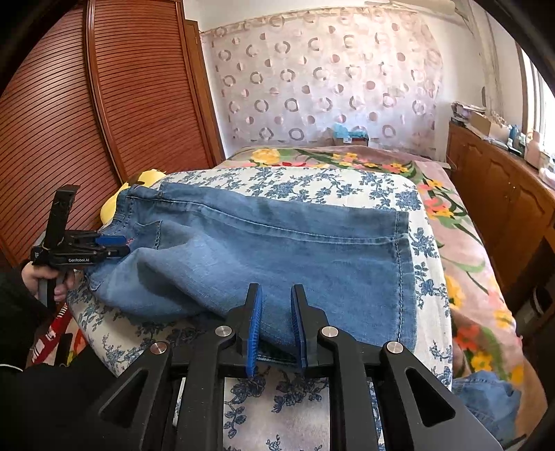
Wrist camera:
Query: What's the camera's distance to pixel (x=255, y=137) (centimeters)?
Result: 229.6
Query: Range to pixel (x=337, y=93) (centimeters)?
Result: 173.2
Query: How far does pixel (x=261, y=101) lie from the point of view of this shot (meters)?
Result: 2.002
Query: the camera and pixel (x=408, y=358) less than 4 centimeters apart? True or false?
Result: false
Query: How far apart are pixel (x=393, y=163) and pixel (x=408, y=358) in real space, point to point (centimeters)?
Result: 142.8
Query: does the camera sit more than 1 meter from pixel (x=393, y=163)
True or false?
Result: true
